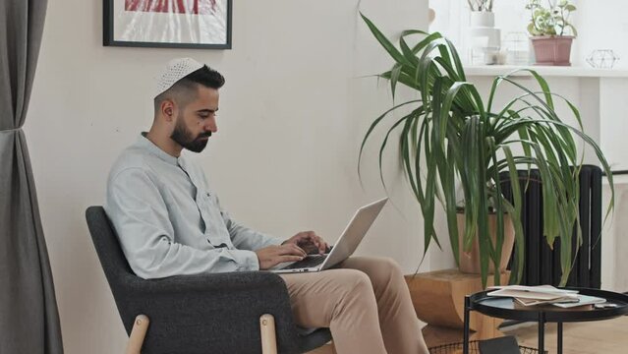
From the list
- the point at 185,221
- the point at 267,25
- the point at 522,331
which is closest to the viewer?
the point at 185,221

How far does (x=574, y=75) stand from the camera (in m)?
5.44

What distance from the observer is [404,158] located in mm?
4516

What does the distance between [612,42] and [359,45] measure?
1.97 meters

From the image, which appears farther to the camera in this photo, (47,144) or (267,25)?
(267,25)

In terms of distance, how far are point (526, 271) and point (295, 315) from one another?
84.3 inches

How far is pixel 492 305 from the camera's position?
3266 millimetres

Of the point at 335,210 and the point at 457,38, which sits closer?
the point at 335,210

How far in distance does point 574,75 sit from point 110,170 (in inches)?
114

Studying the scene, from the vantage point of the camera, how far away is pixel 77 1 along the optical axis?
3.50m

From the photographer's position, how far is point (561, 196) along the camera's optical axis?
14.0 feet

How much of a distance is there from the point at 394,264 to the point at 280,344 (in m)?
0.57

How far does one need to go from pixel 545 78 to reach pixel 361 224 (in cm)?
245

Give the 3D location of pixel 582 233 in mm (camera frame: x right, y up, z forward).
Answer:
(1278, -269, 5254)

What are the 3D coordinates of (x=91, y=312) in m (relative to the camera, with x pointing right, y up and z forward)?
(-0.72, -0.44, 3.58)

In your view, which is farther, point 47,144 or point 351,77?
point 351,77

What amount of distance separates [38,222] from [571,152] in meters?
2.16

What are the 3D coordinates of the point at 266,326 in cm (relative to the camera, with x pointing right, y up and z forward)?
(-13, -42, 307)

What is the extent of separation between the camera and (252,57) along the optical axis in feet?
13.3

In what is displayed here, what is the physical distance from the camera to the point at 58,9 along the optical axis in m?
3.46

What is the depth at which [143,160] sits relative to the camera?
10.7ft

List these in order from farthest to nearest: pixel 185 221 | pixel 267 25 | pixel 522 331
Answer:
1. pixel 522 331
2. pixel 267 25
3. pixel 185 221

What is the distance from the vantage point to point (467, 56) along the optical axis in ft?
17.7
